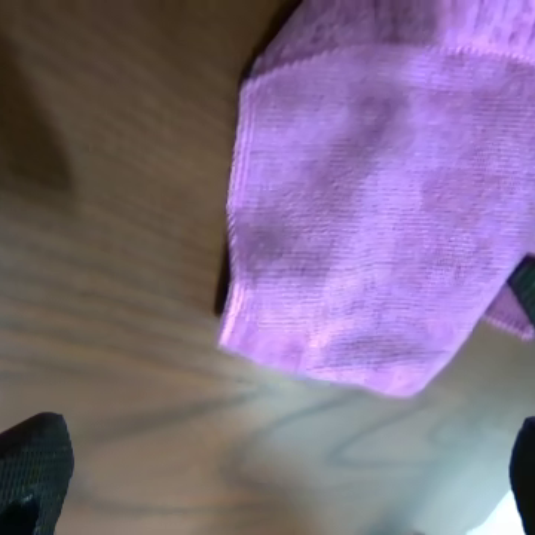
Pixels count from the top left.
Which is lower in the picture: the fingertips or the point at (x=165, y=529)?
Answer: The point at (x=165, y=529).
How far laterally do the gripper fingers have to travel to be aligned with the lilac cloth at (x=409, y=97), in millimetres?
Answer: Right: 45 millimetres.
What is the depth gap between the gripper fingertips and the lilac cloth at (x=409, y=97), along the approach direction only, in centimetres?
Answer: 11.2 centimetres.
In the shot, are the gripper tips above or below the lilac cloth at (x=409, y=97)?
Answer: Below.
